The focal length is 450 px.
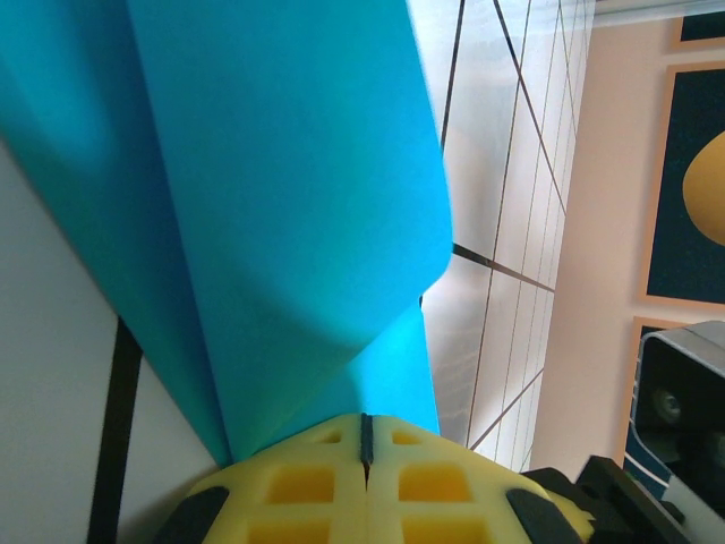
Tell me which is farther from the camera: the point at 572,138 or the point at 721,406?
the point at 572,138

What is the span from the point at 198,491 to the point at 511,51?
22.0cm

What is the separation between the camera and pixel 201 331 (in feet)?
0.206

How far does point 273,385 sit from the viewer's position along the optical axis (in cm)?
7.2

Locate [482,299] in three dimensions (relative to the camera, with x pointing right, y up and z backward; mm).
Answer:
(60, -12, -220)

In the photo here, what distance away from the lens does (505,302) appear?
0.908 ft

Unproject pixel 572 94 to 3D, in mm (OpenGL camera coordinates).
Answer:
(225, 191, -472)

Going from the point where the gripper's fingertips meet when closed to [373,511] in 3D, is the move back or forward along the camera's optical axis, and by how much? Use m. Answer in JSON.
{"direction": "back", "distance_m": 0.034}

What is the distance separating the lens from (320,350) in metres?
0.076

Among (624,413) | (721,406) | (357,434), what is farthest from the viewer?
(624,413)

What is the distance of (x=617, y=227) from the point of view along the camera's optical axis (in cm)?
61.1

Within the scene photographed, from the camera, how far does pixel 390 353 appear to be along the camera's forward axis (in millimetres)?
99

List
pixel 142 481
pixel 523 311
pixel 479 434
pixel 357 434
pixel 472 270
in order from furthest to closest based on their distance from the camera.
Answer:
1. pixel 523 311
2. pixel 479 434
3. pixel 472 270
4. pixel 357 434
5. pixel 142 481

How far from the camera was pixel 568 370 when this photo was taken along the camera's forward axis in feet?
2.033

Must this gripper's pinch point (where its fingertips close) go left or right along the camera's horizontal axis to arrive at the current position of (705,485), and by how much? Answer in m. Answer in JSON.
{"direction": "right", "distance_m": 0.100}

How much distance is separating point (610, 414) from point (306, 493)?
64.5 centimetres

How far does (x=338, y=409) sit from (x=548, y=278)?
1.482 ft

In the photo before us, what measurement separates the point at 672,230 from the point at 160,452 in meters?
0.692

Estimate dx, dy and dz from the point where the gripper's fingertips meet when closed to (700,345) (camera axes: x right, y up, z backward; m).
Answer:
(0.097, 0.014, -0.035)

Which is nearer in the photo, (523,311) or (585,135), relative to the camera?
(523,311)

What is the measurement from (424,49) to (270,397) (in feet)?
0.328

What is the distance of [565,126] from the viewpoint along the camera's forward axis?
45.7cm

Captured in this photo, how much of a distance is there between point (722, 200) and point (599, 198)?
141mm

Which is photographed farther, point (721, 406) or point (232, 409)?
point (721, 406)

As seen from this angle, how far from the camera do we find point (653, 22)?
617 mm

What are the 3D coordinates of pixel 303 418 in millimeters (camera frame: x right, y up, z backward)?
(-10, -26, -81)

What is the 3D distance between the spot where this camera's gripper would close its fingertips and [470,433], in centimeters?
16.3
